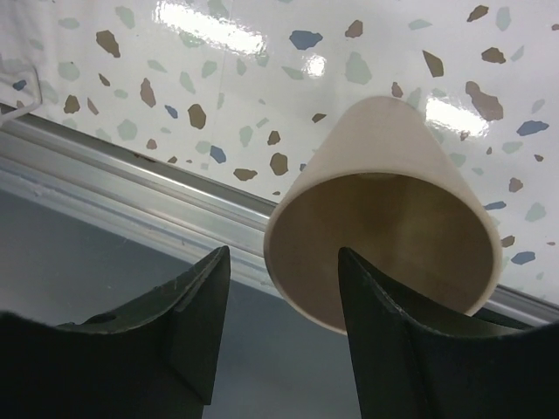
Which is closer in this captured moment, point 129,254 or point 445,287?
point 445,287

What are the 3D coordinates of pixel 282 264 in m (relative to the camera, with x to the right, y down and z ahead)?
(-0.002, 0.022, 0.151)

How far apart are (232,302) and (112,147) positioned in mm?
189

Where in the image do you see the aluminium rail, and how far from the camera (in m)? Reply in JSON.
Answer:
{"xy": [131, 170], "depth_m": 0.296}

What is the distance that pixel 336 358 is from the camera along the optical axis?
14.66 inches

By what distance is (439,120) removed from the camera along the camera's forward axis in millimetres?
216

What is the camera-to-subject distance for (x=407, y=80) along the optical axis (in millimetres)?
208

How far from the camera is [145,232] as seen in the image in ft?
1.094

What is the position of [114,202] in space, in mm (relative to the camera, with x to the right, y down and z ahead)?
(-161, -11, 321)

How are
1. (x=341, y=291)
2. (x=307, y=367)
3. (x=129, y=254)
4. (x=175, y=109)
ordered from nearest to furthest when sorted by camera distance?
(x=341, y=291), (x=175, y=109), (x=129, y=254), (x=307, y=367)

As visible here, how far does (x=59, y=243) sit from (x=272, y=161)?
276mm

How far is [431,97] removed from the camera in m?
0.210

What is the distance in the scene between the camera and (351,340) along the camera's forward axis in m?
0.117

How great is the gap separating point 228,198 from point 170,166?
55 millimetres

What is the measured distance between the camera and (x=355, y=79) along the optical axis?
0.706 feet

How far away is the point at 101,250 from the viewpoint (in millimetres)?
365

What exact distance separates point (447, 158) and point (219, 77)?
0.531 ft

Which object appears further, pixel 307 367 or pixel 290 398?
pixel 290 398
